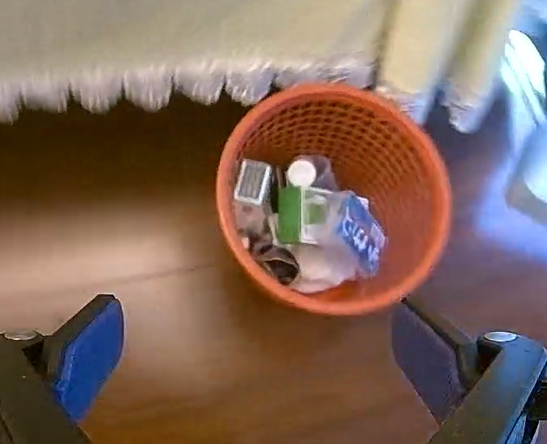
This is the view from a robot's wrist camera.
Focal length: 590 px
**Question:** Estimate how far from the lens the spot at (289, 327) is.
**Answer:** Roughly 402 millimetres.

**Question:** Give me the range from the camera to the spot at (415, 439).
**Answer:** Roughly 397 millimetres.

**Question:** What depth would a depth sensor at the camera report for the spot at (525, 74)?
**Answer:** Roughly 503 millimetres.

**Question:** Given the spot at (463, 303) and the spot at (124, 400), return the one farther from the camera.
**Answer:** The spot at (463, 303).

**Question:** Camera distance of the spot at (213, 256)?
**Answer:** Roughly 405 millimetres.

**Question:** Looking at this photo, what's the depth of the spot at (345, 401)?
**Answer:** Roughly 395 millimetres.

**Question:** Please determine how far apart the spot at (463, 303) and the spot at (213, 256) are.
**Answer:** Roughly 194 millimetres.

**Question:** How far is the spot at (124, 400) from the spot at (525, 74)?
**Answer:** Roughly 438 millimetres.

